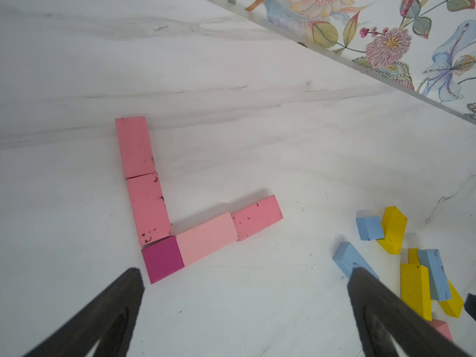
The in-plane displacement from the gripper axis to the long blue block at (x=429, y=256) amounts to 26 centimeters right and 17 centimeters down.
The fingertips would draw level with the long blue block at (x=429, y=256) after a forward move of 15 centimeters.
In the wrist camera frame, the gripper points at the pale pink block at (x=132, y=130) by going up.
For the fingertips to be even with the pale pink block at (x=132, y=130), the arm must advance 15 centimeters.
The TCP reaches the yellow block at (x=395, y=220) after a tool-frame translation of 22 centimeters right, 14 centimeters down and 19 centimeters forward.
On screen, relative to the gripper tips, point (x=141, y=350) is lower.
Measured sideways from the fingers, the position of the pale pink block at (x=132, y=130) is 12 centimeters left.
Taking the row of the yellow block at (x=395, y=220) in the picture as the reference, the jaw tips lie below it.
